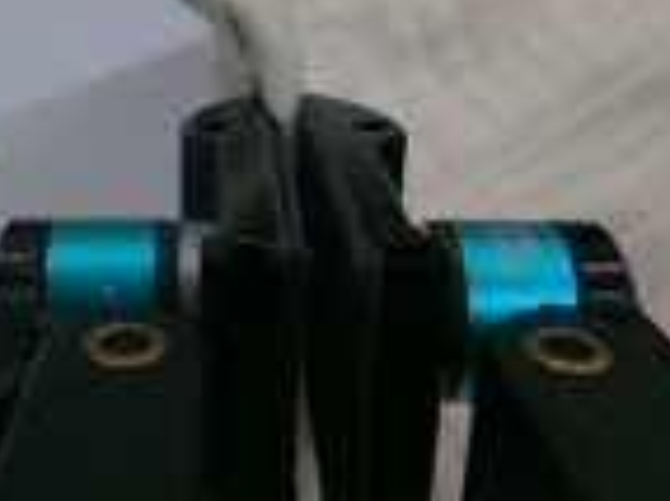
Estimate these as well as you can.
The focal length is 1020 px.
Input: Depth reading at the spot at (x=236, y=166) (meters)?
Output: 0.094
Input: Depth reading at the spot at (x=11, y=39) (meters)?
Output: 0.200
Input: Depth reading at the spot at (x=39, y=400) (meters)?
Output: 0.065
